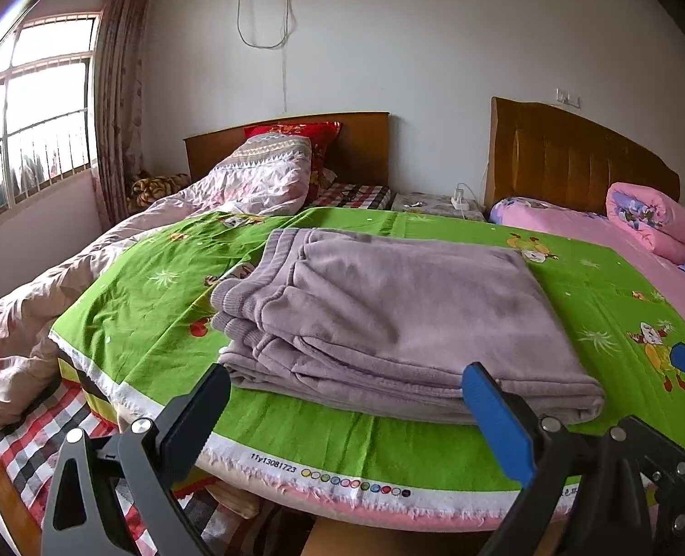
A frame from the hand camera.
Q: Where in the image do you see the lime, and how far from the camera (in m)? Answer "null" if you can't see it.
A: null
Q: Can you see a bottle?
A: No
